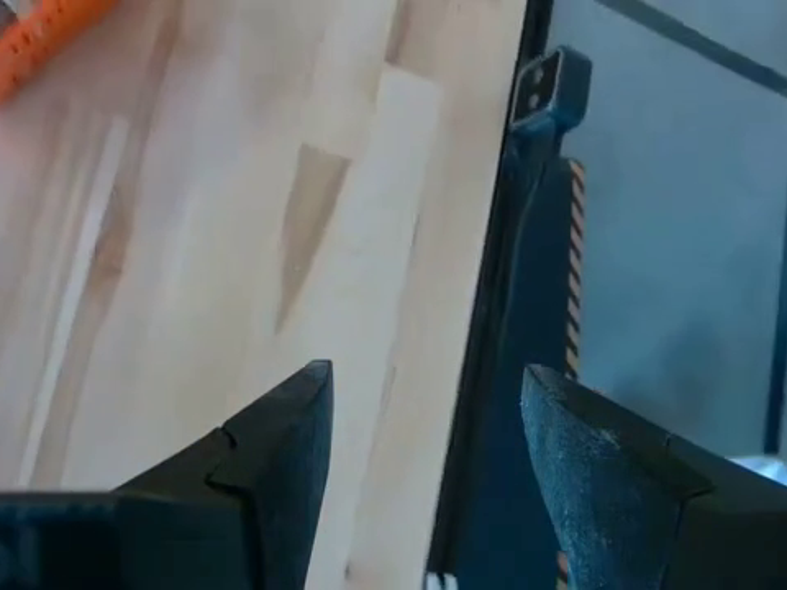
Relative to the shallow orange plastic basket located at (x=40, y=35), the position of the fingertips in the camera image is lower.
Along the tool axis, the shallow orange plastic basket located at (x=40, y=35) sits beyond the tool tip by 18.0 cm.
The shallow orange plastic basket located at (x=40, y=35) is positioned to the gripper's left.
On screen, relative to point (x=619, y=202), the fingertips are lower.
